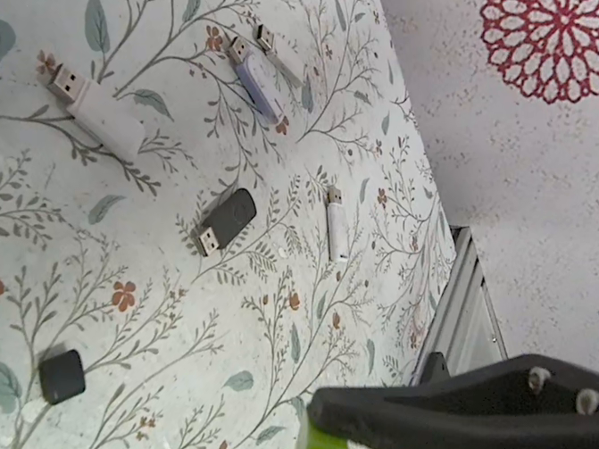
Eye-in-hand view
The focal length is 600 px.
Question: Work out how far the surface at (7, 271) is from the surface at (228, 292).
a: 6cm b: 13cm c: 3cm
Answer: b

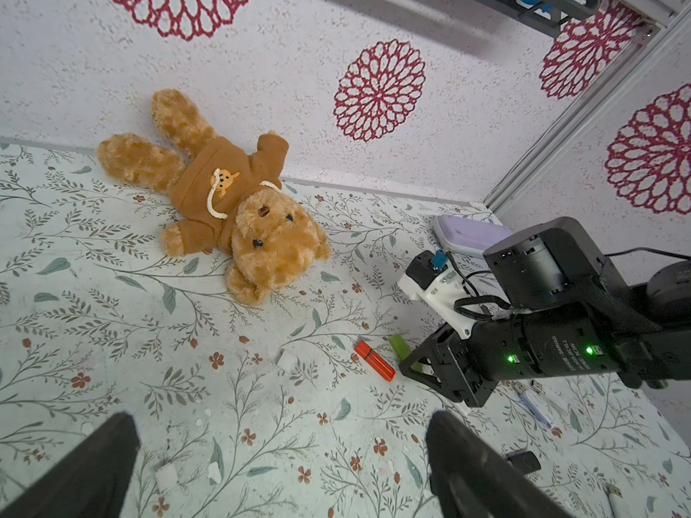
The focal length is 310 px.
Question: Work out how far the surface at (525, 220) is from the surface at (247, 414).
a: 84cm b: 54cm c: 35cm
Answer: a

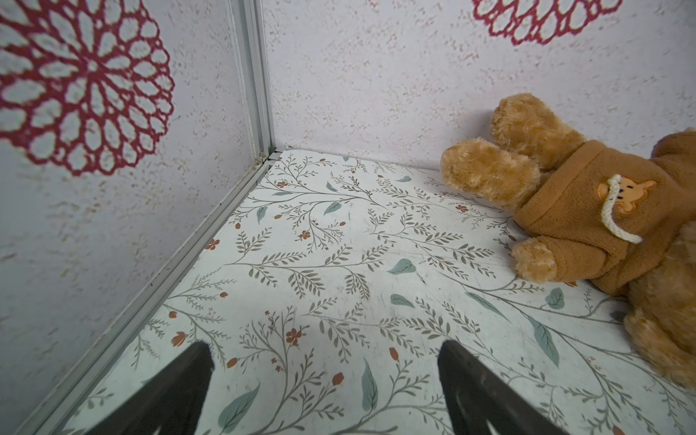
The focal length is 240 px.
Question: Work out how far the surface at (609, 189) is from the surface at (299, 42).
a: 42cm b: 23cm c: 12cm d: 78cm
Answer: a

